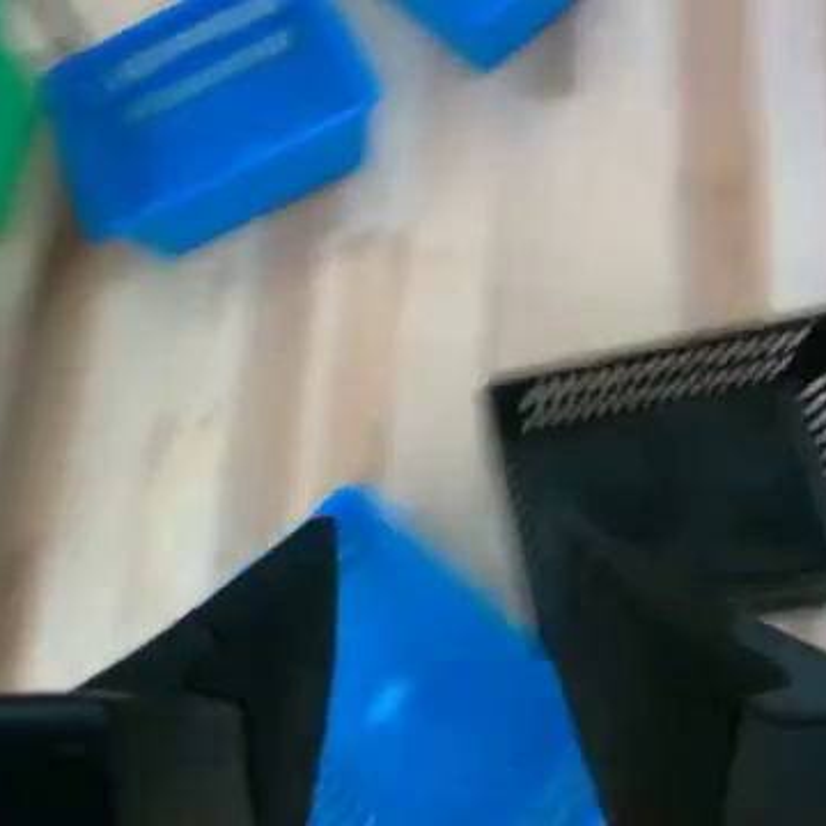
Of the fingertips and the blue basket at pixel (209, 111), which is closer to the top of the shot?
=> The blue basket at pixel (209, 111) is closer to the top edge than the fingertips.
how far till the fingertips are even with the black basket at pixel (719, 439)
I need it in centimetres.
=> Estimated 21.9 cm.
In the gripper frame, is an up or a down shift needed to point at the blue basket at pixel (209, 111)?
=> To aim directly at the blue basket at pixel (209, 111), the end effector must shift, in its own frame, up.
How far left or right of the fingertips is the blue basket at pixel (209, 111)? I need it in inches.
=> For the blue basket at pixel (209, 111): 4.2 in to the left.
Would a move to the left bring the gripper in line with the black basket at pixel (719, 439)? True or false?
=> False
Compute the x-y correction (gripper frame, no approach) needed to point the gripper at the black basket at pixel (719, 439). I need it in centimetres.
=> The in-plane displacement from the gripper axis to the black basket at pixel (719, 439) amounts to 15.0 cm to the right and 6.8 cm down.
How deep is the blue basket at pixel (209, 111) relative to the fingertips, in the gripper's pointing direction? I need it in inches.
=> 15.2 in ahead.
